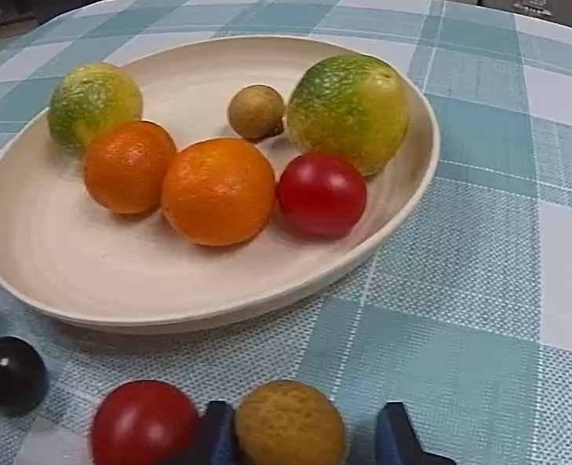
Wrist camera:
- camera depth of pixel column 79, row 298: 180 millimeters
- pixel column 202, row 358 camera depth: 165 millimeters
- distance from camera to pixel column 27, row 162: 229 millimeters
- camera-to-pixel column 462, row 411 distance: 141 millimeters
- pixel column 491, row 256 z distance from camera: 188 millimeters
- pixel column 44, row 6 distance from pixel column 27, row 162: 2446 millimeters
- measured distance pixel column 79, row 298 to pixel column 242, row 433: 98 millimeters
